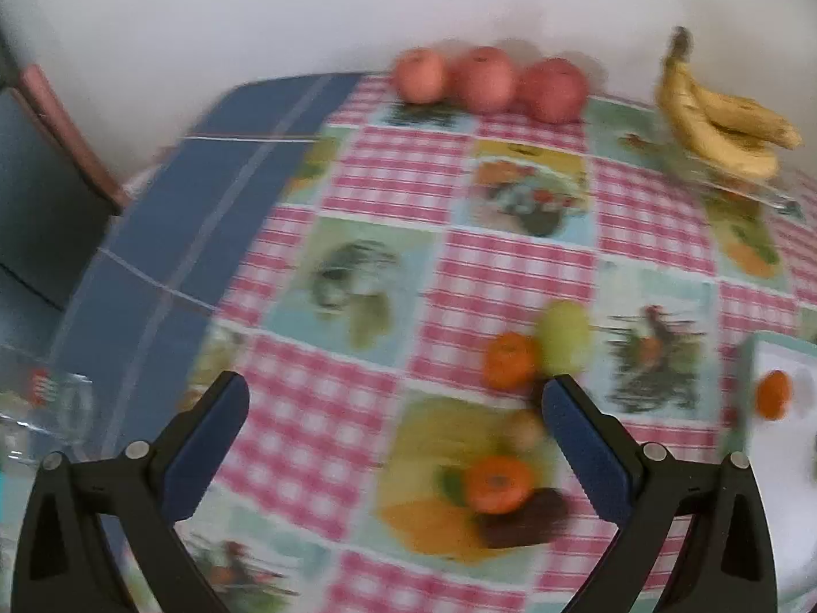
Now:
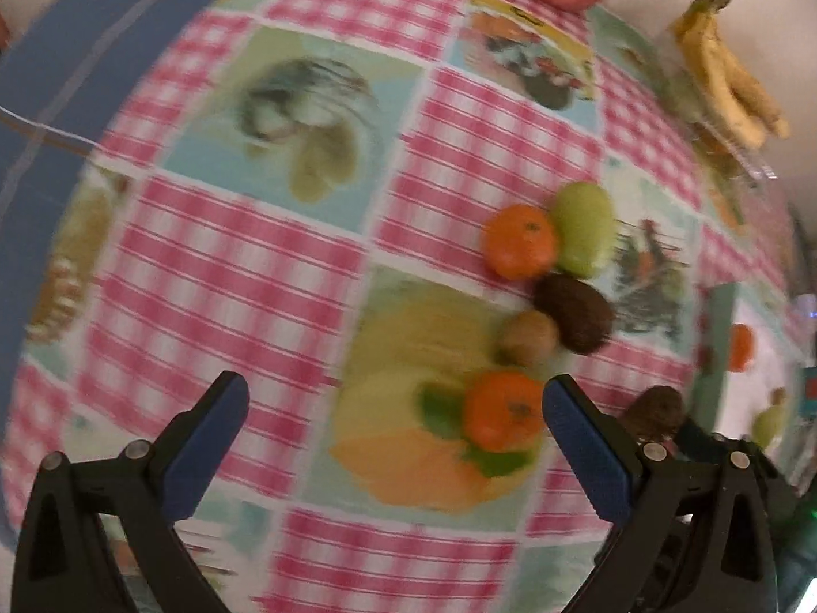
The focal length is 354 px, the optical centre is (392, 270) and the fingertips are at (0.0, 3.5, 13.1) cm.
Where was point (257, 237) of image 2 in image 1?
[329, 374]
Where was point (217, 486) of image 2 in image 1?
[295, 532]
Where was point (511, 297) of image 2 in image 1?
[509, 401]
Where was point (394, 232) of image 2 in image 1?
[419, 365]
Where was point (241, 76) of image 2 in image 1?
[311, 260]
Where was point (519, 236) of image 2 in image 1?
[499, 358]
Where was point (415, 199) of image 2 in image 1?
[433, 340]
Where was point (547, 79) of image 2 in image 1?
[541, 209]
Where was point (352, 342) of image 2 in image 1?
[392, 439]
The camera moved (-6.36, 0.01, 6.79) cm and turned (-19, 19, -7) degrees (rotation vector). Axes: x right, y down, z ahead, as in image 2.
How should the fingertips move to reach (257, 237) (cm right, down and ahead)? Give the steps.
In image 1: (329, 374)
Lens distortion: small
Corrected for the turn = (329, 374) rotated by (19, -19, 7) degrees = (193, 241)
Disparity in x = 193 - 257 = -64 px
Pixels from centre = 193 - 392 = -199 px
Depth = (focal length * move right - pixels from centre * move ahead) / disparity = (354 * (-6.36) - (-199) * 6.79) / (-64) = (-2251.44 - (-1351.21)) / (-64) = -900.23 / (-64) = 14.1 cm
Right of the camera ~ -5.7 cm
Down from the camera ~ -1.4 cm
From the fingertips = (right, down, depth) - fingertips = (-5.7, -1.4, 14.1) - (0.0, 3.5, 13.1) = (-5.7, -4.9, 1.0) cm
Between the fingers? no
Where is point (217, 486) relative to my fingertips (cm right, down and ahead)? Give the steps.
In image 1: (295, 532)
Lens distortion: too large to triangulate
Depth by eye ~ 12.2 cm
Right of the camera ~ -7.8 cm
Down from the camera ~ 9.6 cm
From the fingertips = (right, down, depth) - fingertips = (-7.8, 9.6, 12.2) - (0.0, 3.5, 13.1) = (-7.8, 6.1, -0.9) cm
Between the fingers? no
